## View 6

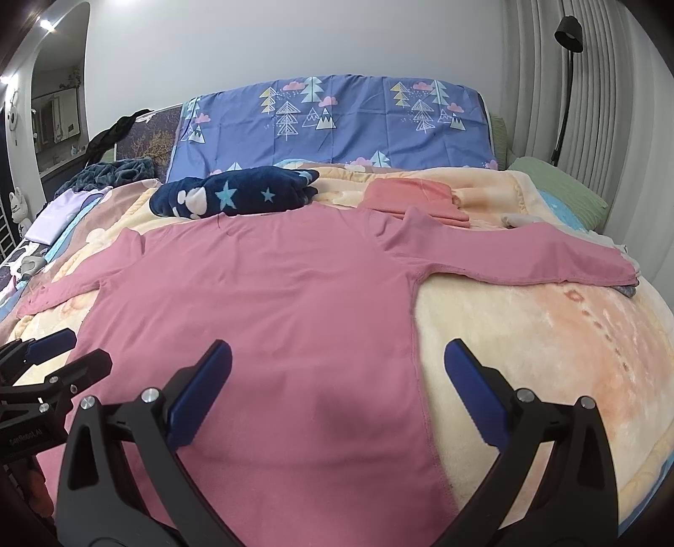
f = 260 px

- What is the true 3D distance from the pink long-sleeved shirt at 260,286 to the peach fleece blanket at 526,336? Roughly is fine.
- around 281 mm
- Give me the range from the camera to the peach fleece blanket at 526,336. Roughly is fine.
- around 194 mm
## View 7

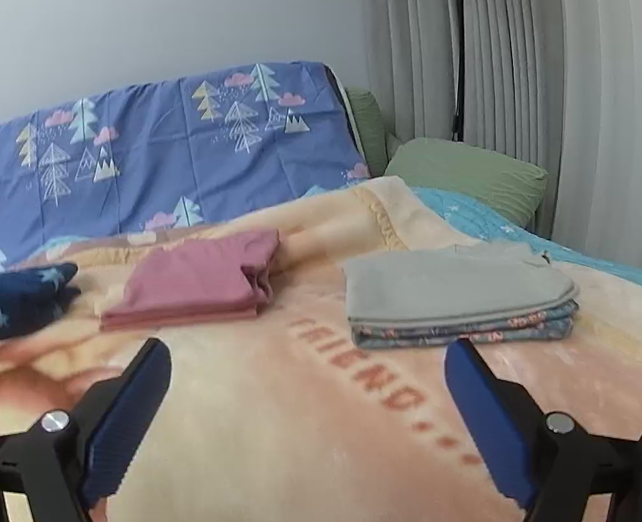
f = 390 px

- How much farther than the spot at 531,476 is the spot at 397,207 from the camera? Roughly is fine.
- around 691 mm
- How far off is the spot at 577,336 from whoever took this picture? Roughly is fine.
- around 304 mm
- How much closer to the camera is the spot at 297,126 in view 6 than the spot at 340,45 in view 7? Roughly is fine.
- 438 mm
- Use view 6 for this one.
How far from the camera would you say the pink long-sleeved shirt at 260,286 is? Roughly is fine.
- around 276 mm
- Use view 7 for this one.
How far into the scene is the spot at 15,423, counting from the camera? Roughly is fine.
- around 259 mm
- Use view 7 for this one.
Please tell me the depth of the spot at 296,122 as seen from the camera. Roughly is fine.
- around 1183 mm
